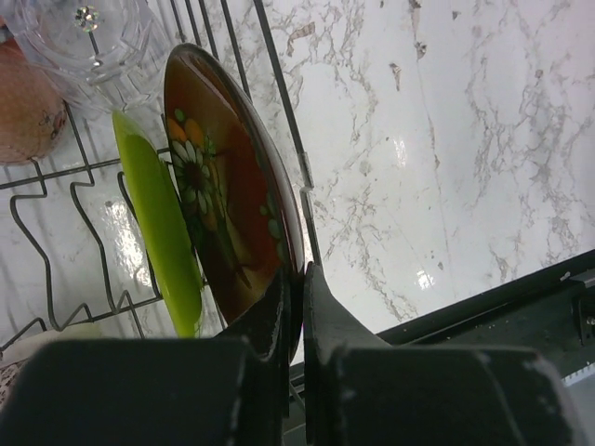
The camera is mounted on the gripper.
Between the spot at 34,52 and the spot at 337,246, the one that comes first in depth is the spot at 34,52.
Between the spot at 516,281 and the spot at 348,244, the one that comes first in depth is the spot at 348,244.
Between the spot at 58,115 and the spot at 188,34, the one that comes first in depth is the spot at 58,115.
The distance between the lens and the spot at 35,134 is 213 millimeters.
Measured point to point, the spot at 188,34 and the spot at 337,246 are 224 millimeters apart.
